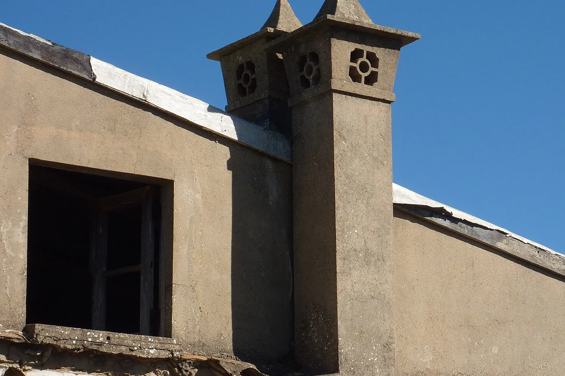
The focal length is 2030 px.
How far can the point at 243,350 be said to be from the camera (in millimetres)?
15303

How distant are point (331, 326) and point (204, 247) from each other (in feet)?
3.68

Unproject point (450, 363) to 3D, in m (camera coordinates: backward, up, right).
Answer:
(-17.17, -1.49, 1.42)

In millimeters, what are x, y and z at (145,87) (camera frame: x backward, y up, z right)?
(-14792, 731, -995)

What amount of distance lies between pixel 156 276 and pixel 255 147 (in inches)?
50.8

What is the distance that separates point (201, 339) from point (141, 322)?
0.61 m

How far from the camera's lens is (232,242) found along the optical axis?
15.5 metres

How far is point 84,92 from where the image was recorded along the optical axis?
14190 mm

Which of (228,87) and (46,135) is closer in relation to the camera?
(46,135)

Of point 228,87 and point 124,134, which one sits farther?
point 228,87

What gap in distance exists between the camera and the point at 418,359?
16758 mm

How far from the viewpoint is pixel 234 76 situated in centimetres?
1791

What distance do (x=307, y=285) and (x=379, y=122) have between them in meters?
1.54

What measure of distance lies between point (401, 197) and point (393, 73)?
106 cm

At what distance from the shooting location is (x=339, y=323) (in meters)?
15.2

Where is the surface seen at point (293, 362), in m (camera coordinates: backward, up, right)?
(-15.79, -1.35, 0.08)

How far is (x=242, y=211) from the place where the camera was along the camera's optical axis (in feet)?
51.8

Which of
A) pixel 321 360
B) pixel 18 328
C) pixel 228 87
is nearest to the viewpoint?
pixel 18 328

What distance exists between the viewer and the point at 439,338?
17.2m

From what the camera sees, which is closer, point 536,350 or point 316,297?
point 316,297

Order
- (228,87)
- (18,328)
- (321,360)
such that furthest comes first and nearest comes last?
(228,87), (321,360), (18,328)

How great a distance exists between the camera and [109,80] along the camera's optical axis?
14.4 metres

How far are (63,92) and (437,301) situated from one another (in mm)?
4654
